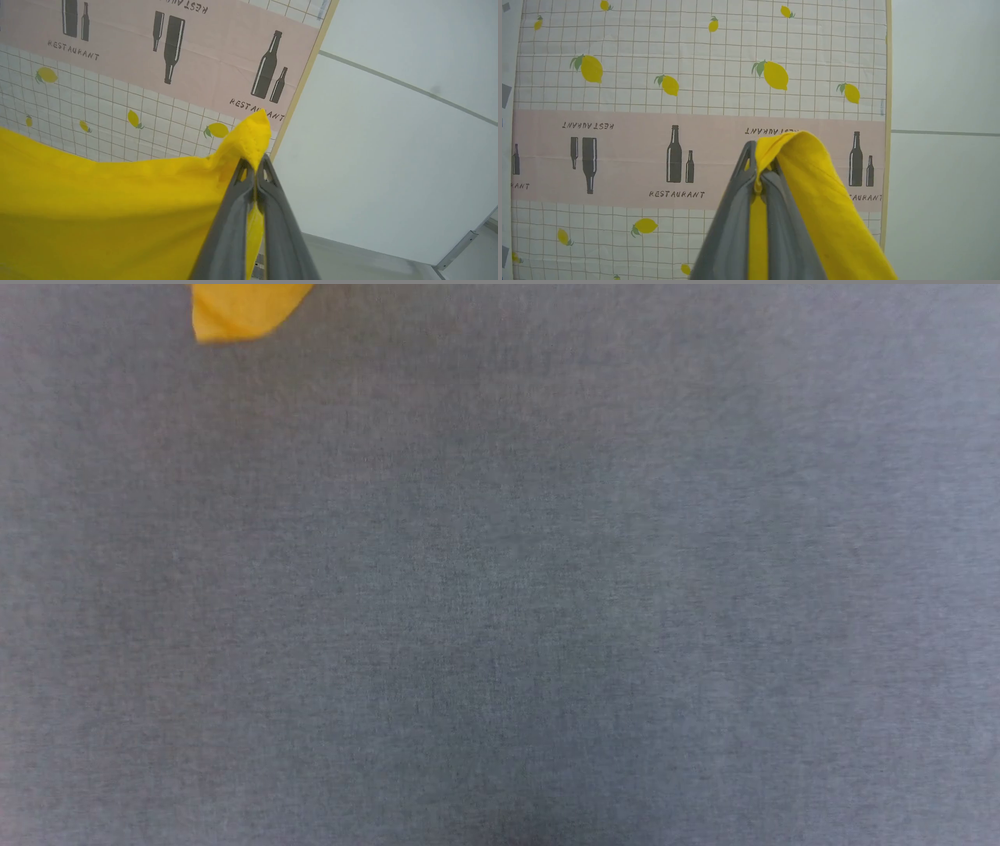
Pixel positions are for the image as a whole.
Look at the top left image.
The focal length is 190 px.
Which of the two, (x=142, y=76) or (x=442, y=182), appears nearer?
(x=142, y=76)

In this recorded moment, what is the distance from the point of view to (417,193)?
0.858m

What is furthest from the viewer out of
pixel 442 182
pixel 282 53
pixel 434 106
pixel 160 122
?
pixel 442 182

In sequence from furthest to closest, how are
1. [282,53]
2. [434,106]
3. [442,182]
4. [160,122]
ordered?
[442,182] > [434,106] > [160,122] > [282,53]

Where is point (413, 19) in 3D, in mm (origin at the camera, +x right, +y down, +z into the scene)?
(542, -398, 607)

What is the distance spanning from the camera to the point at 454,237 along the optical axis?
0.934m

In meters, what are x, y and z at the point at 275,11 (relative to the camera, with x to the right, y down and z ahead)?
(0.069, -0.334, 0.496)

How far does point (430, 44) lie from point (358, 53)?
0.798 feet

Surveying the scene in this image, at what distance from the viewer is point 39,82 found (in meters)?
0.603

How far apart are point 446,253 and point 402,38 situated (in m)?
1.164

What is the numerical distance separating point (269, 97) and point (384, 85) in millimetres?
455

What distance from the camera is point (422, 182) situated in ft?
2.751

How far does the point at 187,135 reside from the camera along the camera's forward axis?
0.642m

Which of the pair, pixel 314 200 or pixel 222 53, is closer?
pixel 222 53

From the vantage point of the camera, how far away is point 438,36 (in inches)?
24.41

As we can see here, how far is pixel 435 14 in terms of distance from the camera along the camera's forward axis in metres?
0.595

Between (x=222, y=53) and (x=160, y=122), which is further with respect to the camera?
(x=160, y=122)

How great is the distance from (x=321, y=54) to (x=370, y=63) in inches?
7.04

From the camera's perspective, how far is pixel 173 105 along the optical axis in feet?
1.990

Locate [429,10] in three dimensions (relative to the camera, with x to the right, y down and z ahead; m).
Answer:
(0.590, -0.423, 0.592)

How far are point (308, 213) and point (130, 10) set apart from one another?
1.040 metres

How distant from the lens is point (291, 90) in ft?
1.862

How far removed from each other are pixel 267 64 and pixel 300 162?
18.16 inches
